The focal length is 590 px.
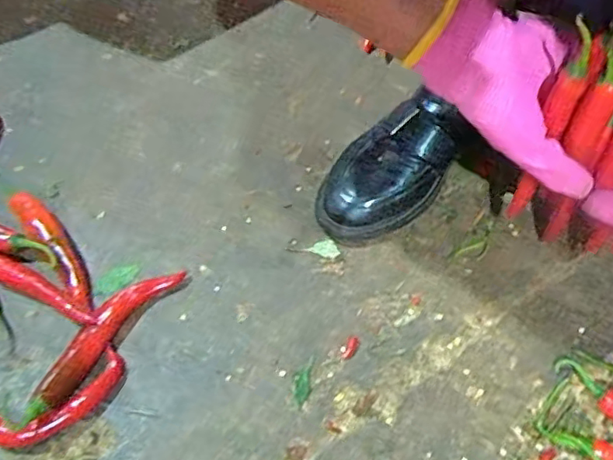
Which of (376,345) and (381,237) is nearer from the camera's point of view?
(376,345)

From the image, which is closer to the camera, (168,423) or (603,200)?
(603,200)

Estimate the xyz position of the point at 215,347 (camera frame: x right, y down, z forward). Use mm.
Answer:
(-69, 90, 455)

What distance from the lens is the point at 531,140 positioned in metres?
0.365

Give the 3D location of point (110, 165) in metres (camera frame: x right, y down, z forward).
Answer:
(-0.190, -0.062, 0.585)

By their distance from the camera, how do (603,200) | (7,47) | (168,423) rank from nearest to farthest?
(603,200)
(168,423)
(7,47)

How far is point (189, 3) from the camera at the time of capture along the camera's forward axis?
0.728m

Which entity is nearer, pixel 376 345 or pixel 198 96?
pixel 376 345

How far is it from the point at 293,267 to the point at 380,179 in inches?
4.07

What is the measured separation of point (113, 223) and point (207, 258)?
0.335ft

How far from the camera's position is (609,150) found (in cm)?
37.2

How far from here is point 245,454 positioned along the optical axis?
40.4 centimetres

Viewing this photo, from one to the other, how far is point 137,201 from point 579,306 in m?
0.393

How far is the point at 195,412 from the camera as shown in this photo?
0.426m

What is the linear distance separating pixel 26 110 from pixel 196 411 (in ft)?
1.299

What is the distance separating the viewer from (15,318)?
484 mm

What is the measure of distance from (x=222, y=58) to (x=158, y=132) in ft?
0.405

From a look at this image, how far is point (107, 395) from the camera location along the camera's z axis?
43.6 centimetres

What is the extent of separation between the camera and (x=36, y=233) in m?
0.519

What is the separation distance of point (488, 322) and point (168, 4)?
0.546m

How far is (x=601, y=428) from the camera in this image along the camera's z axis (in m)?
0.389

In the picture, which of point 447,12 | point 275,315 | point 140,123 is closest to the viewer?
point 447,12

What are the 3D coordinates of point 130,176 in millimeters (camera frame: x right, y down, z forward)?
(-168, -51, 575)
